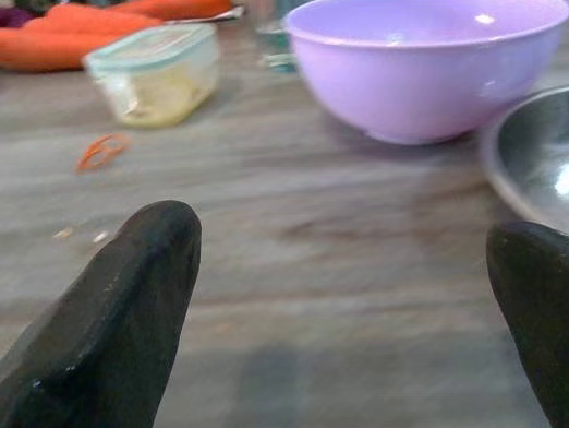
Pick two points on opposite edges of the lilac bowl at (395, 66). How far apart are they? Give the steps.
Actual size: about 11.4 cm
Edges: (302, 74), (555, 53)
Size in pixels = sqrt((555 - 302)^2 + (74 - 53)^2) = 254 px
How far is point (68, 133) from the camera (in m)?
0.304
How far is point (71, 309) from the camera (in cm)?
6.1
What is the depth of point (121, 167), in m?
0.254
